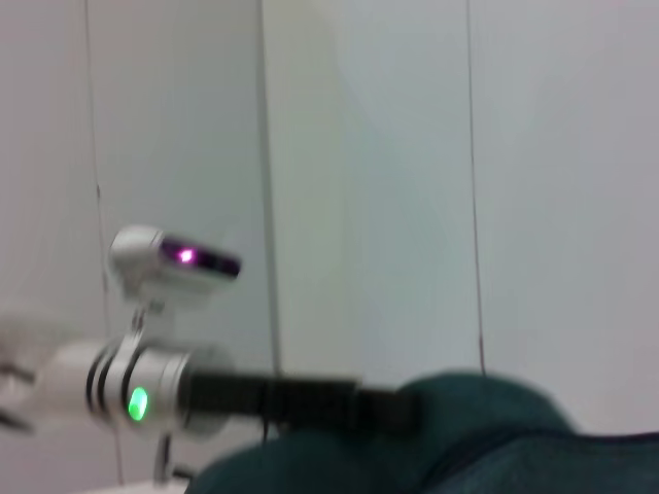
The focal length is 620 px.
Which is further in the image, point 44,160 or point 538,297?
point 44,160

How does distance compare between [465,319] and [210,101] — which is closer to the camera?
[465,319]

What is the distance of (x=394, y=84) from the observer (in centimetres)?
86.1

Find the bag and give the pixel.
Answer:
(474, 437)

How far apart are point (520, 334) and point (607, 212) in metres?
0.177

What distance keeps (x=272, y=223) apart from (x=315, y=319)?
276 mm

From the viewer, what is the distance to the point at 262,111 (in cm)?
134.4

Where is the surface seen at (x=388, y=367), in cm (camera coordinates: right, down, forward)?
(8.0, 18.2, 95.7)

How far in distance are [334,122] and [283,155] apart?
0.247 metres

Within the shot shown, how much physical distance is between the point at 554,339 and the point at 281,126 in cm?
79.3

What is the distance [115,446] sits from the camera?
4.401 ft

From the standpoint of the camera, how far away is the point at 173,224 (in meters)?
1.317

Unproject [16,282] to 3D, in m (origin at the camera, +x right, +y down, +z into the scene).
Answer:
(-0.623, 0.065, 1.229)

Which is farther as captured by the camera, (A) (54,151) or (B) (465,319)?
(A) (54,151)

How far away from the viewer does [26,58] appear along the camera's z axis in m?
1.164

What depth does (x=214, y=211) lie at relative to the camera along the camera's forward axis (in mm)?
1342

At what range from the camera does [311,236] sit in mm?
1182

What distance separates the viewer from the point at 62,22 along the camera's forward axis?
1.177m
